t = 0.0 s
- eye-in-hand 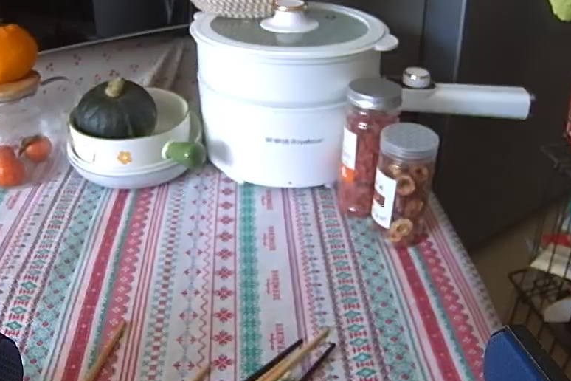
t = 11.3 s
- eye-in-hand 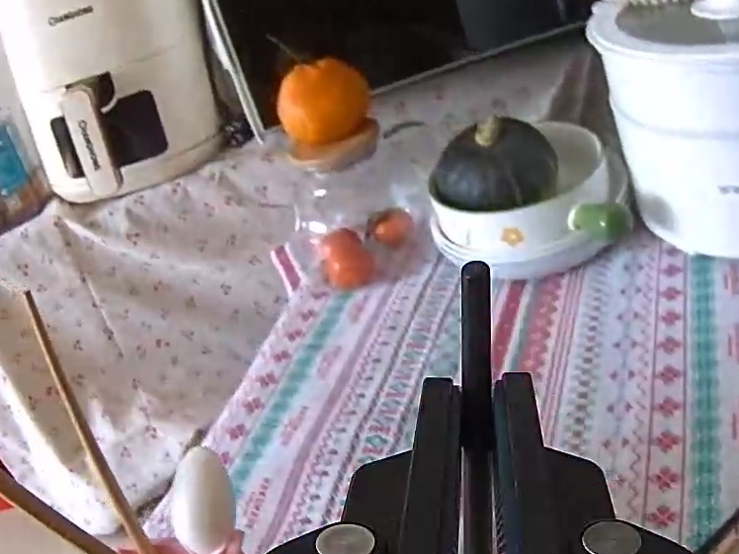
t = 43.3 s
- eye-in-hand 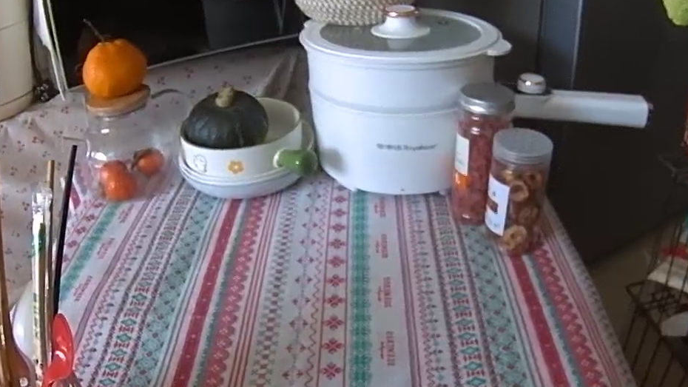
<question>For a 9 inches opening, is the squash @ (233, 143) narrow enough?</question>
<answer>Yes.</answer>
